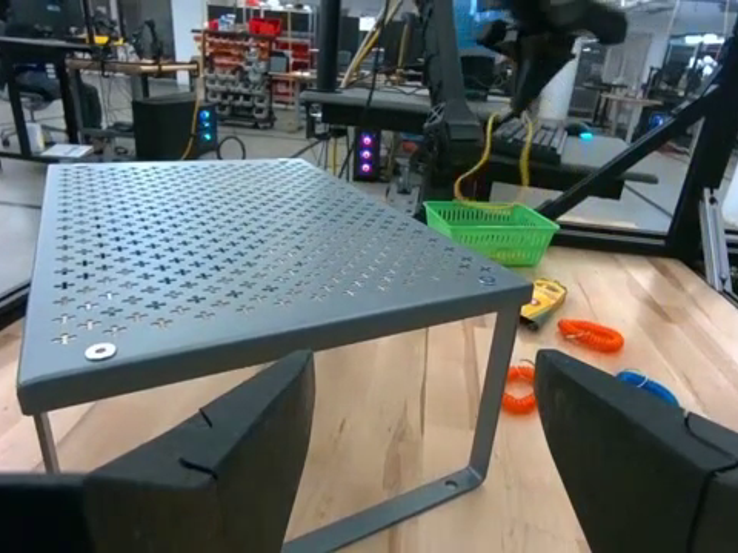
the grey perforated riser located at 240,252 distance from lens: 9.8 inches
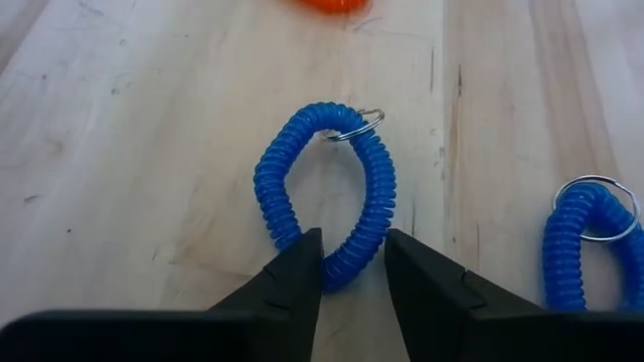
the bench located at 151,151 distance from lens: 4.2 inches
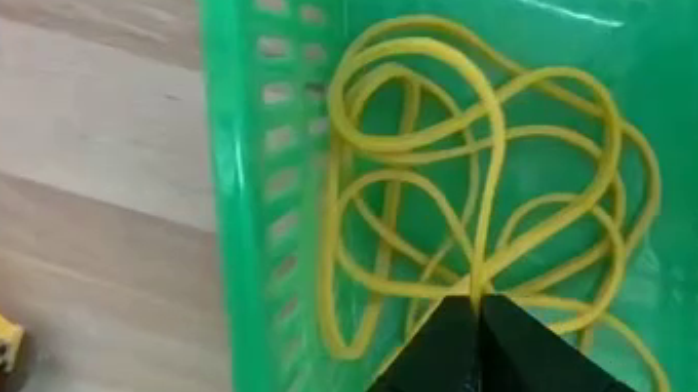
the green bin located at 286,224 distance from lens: 4.4 inches
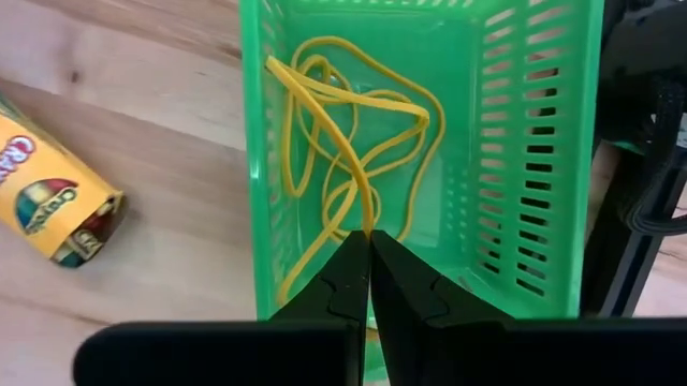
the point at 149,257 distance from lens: 6.2 inches
